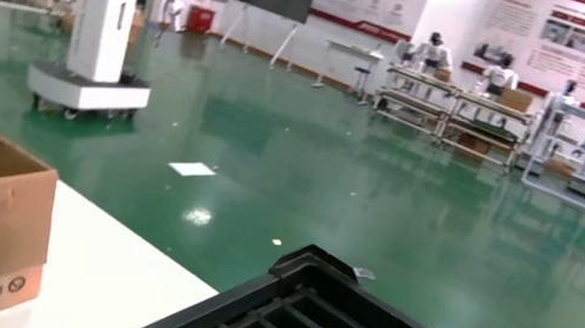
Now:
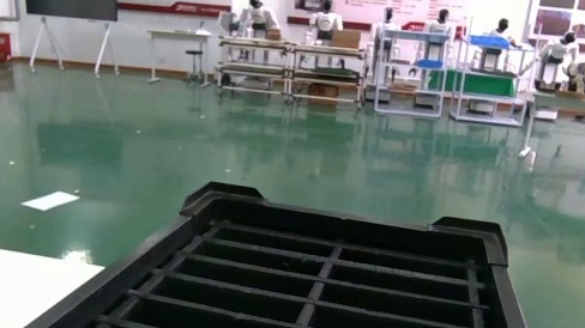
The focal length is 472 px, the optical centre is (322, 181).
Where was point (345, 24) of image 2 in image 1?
[520, 84]
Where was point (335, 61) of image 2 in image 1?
[496, 118]
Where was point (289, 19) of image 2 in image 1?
[464, 64]
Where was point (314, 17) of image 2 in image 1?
[490, 69]
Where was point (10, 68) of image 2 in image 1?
[205, 41]
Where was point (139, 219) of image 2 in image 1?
[257, 212]
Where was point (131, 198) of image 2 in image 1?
[258, 189]
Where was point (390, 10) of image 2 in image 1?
[573, 83]
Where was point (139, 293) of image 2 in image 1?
out of view
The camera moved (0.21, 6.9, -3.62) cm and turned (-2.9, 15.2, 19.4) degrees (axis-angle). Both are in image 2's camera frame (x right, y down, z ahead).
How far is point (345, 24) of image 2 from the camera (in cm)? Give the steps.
Same point in image 1: (520, 84)
Lens distortion: small
With the camera's turn undone = (520, 84) rotated by (2.9, -15.2, -19.4) degrees = (344, 29)
Disparity in y = 29 - 24 = 5 px, too small to triangulate
Depth by eye ≈ 650.8 cm
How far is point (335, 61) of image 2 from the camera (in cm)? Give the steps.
Same point in image 1: (496, 118)
Lens distortion: small
With the camera's turn undone = (496, 118) rotated by (2.9, -15.2, -19.4) degrees = (334, 66)
Disparity in y = 66 - 61 = 5 px, too small to triangulate
Depth by eye ≈ 608.4 cm
